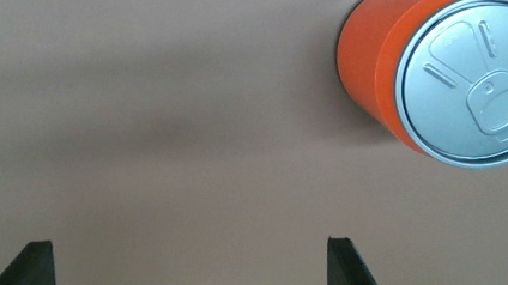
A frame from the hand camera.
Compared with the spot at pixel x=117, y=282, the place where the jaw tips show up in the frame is higher.
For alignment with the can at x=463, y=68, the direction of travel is right.
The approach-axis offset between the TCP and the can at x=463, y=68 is 0.263 metres.
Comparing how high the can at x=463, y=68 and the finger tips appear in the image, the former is higher.
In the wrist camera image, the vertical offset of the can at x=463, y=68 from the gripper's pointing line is 0.037 metres up.
